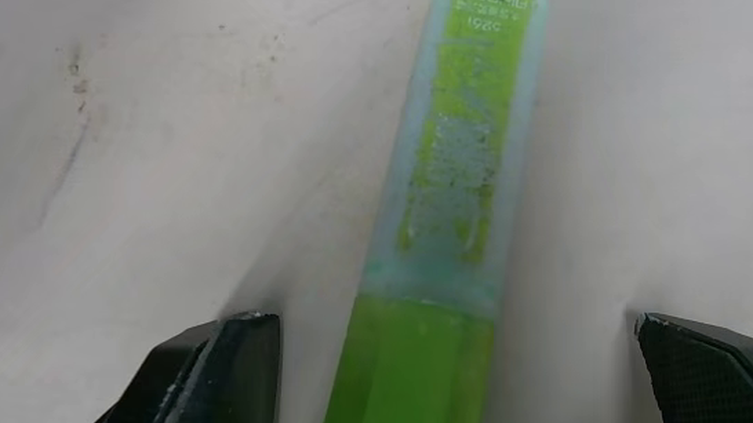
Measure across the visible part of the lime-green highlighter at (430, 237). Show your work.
Physical size ≈ 2.4 cm
Edges: (375, 224), (507, 256)
Size in pixels = √((507 − 375)² + (256 − 224)²) = 136 px
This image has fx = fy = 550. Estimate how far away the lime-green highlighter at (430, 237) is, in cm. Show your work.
Distance from the camera = focal length × physical size ÷ size in pixels = 550 × 2.4 ÷ 136 = 9.7 cm
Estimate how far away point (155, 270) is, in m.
0.099
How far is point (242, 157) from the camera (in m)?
0.107
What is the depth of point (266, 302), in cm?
9.7
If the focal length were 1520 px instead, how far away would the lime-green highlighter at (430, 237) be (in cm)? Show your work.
Distance from the camera = focal length × physical size ÷ size in pixels = 1520 × 2.4 ÷ 136 = 26.8 cm
